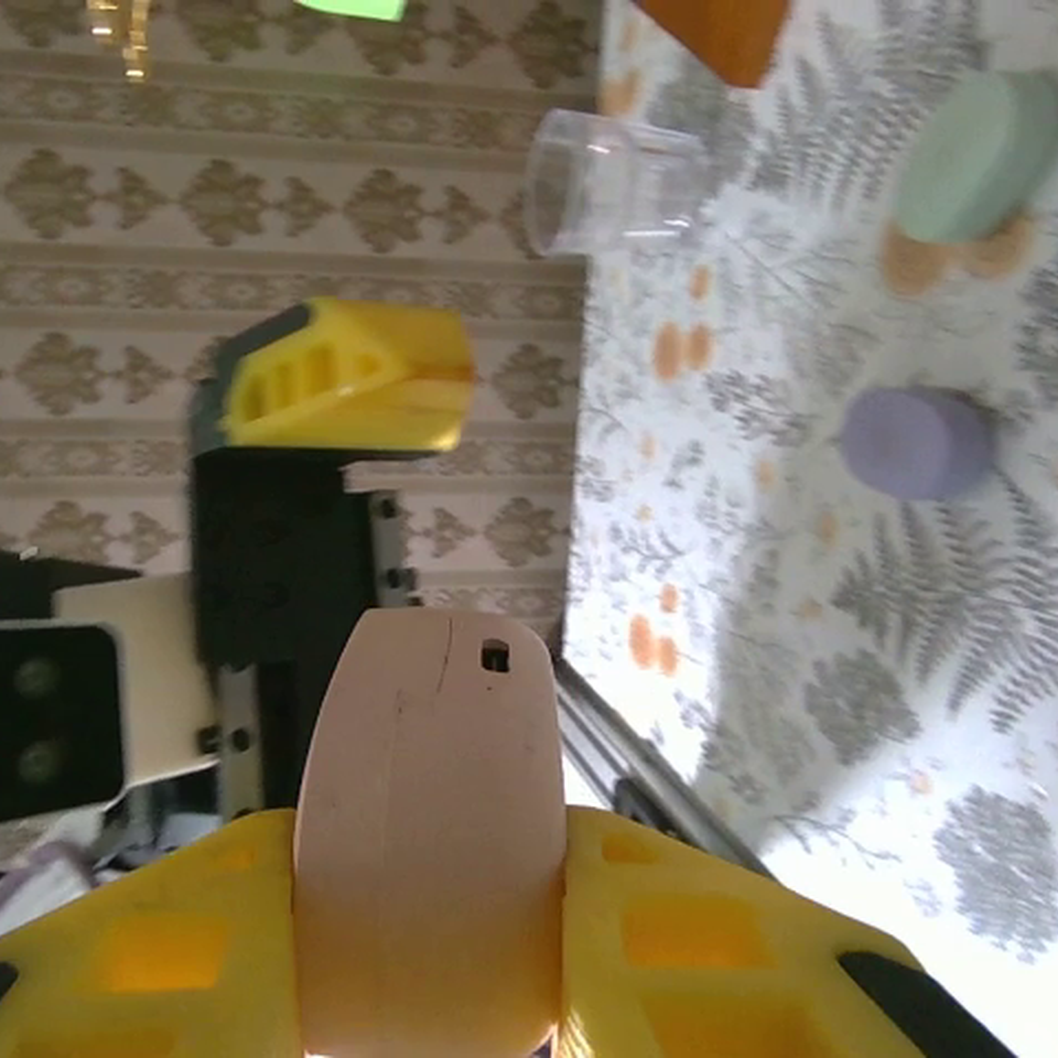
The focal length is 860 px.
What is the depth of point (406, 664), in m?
0.099
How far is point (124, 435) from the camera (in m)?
0.735
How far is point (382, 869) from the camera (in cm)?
8.1
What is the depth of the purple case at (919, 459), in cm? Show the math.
Actual size ≈ 4.3 cm
Endpoints: (919, 386), (919, 499)
Apparent size = 499 - 386 = 113 px
Distance = focal length · actual size / apparent size = 860 · 4.3 / 113 = 32.7 cm
